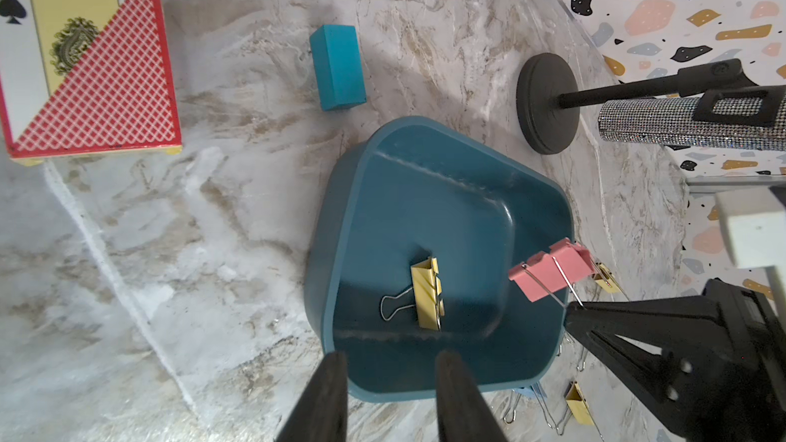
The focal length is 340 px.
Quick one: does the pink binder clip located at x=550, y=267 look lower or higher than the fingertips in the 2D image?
higher
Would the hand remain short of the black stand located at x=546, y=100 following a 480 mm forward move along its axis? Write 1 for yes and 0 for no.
0
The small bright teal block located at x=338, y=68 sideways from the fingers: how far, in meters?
left by 0.037 m
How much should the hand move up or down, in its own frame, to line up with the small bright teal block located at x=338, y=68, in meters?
up by 0.047 m
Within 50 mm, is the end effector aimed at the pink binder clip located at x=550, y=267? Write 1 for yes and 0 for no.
0
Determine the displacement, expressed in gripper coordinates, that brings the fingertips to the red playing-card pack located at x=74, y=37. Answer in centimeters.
left by 14.7 cm / up by 7.2 cm / forward by 10.4 cm
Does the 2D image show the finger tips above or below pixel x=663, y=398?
above
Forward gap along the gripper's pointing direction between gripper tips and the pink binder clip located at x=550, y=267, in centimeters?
9.9 cm
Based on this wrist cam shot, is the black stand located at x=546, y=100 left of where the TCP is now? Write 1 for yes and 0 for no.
0
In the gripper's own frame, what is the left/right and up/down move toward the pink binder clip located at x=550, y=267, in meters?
right by 0.097 m / down by 0.052 m
